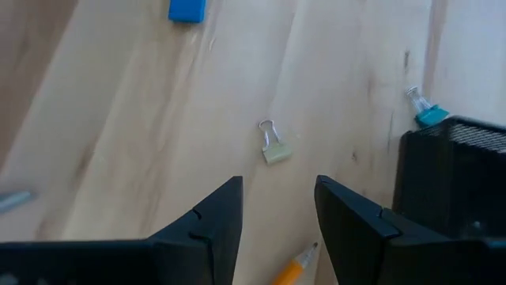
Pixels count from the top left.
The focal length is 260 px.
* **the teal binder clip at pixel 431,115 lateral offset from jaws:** 3.6 in right.
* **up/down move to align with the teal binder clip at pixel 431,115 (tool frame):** 0.7 in up.
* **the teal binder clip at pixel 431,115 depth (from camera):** 5.9 in.
